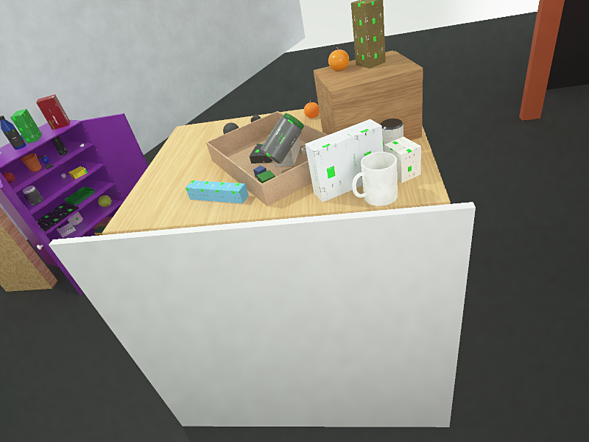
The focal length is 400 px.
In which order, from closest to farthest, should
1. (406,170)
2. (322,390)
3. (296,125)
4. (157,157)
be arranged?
(406,170) < (296,125) < (322,390) < (157,157)

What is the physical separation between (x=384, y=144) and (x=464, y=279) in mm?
449

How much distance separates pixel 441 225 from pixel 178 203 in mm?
788

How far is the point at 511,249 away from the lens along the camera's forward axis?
2.038 meters

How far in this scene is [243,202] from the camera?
120.1 centimetres

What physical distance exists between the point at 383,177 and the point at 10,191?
195.3cm

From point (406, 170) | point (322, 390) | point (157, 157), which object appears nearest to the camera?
point (406, 170)

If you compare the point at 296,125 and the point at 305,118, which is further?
the point at 305,118

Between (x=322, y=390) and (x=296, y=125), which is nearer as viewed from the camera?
(x=296, y=125)

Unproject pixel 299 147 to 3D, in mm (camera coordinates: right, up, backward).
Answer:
(16, 252, -1389)

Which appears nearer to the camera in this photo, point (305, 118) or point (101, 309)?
point (101, 309)

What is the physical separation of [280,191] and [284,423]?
930mm

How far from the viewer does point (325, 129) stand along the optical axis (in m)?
1.388

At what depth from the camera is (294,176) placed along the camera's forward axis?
3.851 ft

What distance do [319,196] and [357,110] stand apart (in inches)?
11.85

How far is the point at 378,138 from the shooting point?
1.099 meters

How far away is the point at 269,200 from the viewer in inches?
45.70

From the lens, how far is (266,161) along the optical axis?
1.358 meters

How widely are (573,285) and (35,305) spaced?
9.251ft

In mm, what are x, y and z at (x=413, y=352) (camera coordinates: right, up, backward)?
(347, -384, -1178)

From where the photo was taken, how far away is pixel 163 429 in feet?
5.320

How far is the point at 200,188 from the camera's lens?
1.225 m

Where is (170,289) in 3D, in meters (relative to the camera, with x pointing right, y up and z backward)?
(-0.336, -0.184, -1.092)
